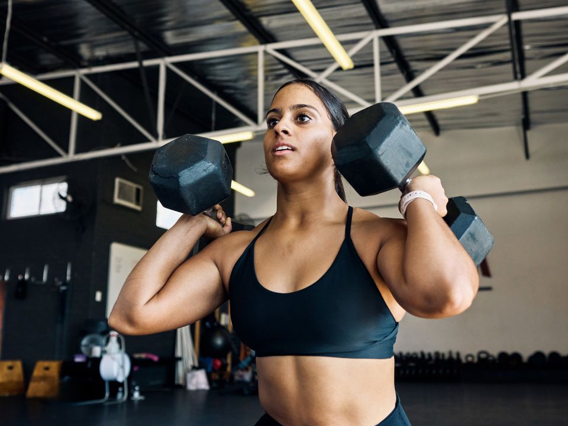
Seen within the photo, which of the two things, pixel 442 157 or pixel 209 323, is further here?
pixel 442 157

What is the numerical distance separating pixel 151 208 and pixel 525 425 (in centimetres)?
622

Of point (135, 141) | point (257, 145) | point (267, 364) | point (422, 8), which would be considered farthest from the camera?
point (257, 145)

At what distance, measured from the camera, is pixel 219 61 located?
747 cm

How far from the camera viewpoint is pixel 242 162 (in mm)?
10940

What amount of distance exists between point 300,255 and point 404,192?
188mm

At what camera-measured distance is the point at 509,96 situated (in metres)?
8.12

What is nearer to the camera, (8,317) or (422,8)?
(422,8)

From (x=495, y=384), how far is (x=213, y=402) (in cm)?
433

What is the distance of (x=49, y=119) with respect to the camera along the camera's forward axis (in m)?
8.02

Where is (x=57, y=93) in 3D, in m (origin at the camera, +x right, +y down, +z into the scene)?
(-2.20, -1.17, 5.64)

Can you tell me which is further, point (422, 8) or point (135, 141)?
point (135, 141)

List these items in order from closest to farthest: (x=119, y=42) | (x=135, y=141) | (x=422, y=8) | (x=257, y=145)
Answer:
(x=422, y=8), (x=119, y=42), (x=135, y=141), (x=257, y=145)

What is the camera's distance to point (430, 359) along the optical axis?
8739mm

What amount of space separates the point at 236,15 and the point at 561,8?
328 cm

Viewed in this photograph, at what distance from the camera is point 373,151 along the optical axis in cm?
80

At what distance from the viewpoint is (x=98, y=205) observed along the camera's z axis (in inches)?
297

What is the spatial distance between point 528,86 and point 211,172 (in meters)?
4.84

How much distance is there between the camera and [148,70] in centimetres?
795

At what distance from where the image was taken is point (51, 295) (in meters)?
7.41

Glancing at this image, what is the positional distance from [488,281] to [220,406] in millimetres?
5469

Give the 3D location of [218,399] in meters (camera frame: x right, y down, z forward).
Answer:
(-0.70, 2.02, 6.16)

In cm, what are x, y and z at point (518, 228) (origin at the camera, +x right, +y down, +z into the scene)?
(385, 26, 907)
